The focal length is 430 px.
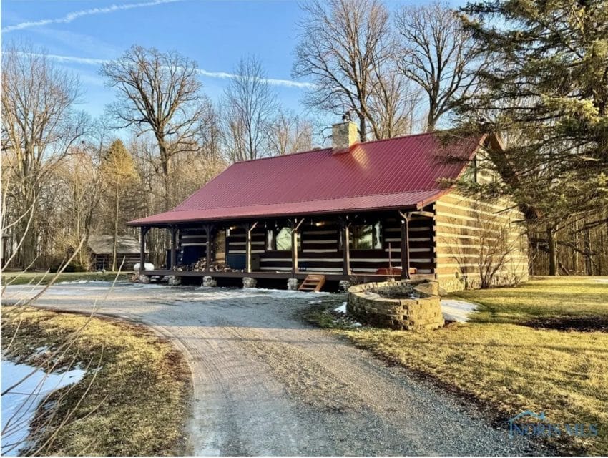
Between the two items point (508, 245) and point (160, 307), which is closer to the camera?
point (160, 307)

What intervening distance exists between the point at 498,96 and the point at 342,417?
739cm

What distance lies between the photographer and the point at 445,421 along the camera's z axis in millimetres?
4066

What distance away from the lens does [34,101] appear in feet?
86.1

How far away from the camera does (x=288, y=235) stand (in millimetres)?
17391

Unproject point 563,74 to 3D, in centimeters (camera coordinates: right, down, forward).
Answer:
(472, -282, 783)

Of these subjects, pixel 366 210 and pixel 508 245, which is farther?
pixel 508 245

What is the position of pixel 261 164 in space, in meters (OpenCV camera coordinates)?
(-2.19, -3.33, 22.09)

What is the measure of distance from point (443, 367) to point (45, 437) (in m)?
4.61

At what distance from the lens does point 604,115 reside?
24.0 ft

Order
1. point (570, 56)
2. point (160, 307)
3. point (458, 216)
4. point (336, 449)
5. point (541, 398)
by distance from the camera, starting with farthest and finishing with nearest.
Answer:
1. point (458, 216)
2. point (160, 307)
3. point (570, 56)
4. point (541, 398)
5. point (336, 449)

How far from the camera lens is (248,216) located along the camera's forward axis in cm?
1540

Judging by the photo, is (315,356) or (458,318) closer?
(315,356)

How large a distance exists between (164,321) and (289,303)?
11.5 ft

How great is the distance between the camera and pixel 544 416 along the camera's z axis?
4.09 metres

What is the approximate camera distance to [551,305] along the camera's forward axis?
436 inches

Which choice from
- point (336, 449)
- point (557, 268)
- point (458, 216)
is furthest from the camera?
point (557, 268)

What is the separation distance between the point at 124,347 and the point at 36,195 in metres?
4.15

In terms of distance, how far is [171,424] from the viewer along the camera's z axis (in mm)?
4152

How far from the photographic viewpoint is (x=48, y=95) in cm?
2644

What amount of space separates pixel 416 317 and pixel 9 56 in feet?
92.5

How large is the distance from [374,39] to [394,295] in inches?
943

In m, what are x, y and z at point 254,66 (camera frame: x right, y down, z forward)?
(-4.14, -13.49, 35.78)
